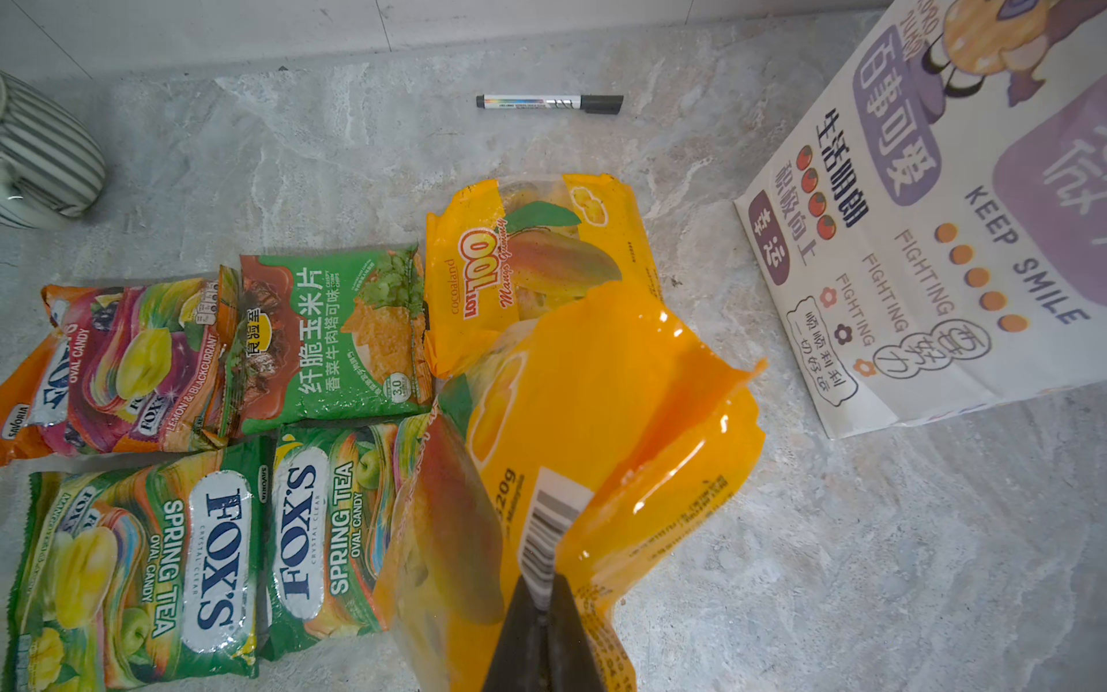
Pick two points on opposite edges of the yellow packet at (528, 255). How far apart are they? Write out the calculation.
Real size ≈ 16.6 cm
Edge pixels: (425, 294), (638, 215)
Apparent size = √((638 - 425)² + (294 - 215)²) = 227 px
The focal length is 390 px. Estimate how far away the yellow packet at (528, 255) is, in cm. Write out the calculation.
Distance = focal length · real size / apparent size = 390 · 16.6 / 227 = 28.5 cm
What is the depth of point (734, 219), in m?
0.35
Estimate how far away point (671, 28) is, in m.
0.41
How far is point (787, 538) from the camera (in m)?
0.28
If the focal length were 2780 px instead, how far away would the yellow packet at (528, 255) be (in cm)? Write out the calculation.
Distance = focal length · real size / apparent size = 2780 · 16.6 / 227 = 203.3 cm
